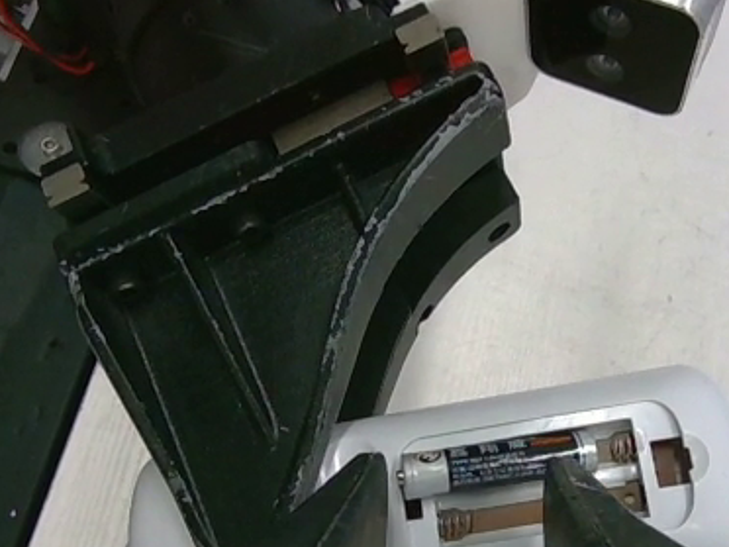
| fingertips → the battery located at <514, 461> (cm) | 2 |
